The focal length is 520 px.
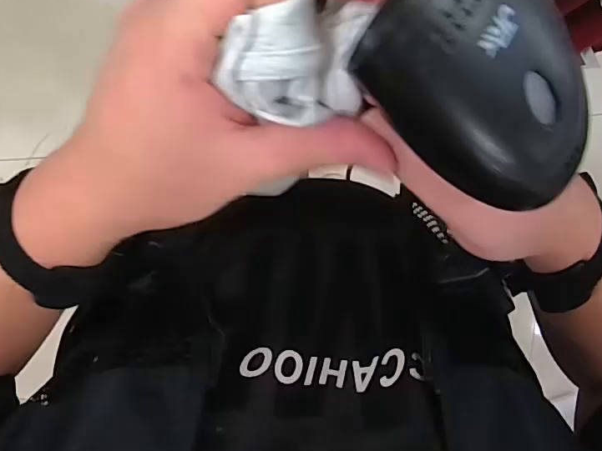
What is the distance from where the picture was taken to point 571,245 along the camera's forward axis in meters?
0.24

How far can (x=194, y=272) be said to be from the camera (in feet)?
1.05

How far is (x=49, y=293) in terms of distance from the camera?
0.23 m

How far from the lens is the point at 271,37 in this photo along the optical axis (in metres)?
0.15
